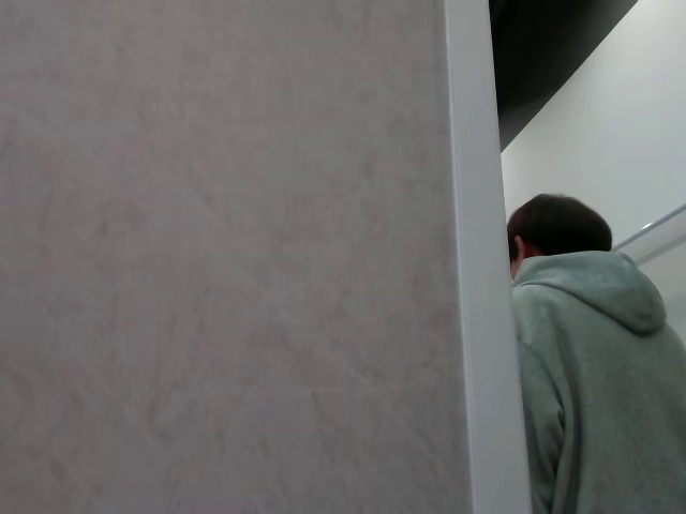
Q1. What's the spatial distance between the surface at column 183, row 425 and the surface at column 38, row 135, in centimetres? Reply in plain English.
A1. The surface at column 183, row 425 and the surface at column 38, row 135 sit about 33.6cm from each other.

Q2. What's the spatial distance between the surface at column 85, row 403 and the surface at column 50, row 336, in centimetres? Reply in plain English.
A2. The surface at column 85, row 403 and the surface at column 50, row 336 sit about 7.1cm from each other.

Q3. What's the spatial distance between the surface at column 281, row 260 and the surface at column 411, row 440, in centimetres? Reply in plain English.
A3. The surface at column 281, row 260 and the surface at column 411, row 440 sit about 22.7cm from each other.

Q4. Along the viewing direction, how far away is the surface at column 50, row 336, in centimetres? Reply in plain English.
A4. The z-distance from the camera to the surface at column 50, row 336 is 60.7cm.

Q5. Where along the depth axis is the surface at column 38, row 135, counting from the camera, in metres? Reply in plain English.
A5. The distance between the lens and the surface at column 38, row 135 is 0.676m.

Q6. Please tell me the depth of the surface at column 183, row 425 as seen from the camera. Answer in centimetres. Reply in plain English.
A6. The surface at column 183, row 425 lies at roughly 60.5cm from the camera.

